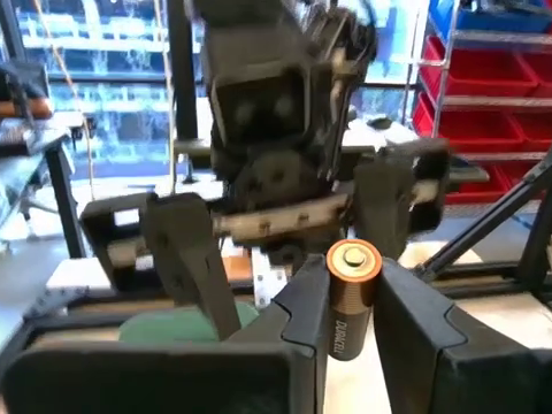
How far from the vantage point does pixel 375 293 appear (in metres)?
0.091

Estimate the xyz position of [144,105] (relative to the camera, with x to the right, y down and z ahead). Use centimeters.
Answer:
(-108.8, -84.9, 320.2)

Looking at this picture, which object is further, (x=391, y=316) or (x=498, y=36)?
(x=498, y=36)

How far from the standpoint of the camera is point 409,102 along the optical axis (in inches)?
102.78

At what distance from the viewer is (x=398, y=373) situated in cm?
7.5

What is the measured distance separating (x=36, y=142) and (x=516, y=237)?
9.133ft

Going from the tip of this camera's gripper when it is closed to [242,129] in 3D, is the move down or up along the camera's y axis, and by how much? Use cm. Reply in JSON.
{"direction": "up", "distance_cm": 5.8}

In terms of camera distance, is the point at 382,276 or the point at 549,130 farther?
the point at 549,130

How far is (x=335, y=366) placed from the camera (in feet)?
1.458

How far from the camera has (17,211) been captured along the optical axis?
7.981ft

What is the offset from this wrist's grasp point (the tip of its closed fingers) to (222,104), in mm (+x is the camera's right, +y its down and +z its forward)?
(-43, -67, 63)

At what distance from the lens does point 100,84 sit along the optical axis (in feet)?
10.219

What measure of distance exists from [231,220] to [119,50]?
333.7 cm

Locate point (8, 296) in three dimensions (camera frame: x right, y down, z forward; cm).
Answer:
(-129.0, 43.3, 189.5)

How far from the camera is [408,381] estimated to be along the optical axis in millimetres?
69

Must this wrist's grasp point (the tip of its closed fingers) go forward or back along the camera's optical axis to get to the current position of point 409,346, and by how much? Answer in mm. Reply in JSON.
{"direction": "back", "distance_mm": 40}

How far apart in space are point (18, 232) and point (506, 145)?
2.947 m

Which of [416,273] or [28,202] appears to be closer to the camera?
[416,273]

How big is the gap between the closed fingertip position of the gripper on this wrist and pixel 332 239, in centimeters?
10.2

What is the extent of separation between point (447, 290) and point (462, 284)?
0.036 m

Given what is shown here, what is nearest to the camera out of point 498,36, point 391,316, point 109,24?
point 391,316

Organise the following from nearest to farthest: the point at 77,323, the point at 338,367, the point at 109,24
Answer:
the point at 338,367
the point at 77,323
the point at 109,24

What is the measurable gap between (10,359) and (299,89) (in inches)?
18.58

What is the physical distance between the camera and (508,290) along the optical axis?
563 millimetres

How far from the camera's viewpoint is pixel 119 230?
0.611 ft

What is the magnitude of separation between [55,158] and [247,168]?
2038 mm

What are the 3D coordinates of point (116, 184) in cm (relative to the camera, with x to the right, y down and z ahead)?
(-124.8, -17.7, 304.3)
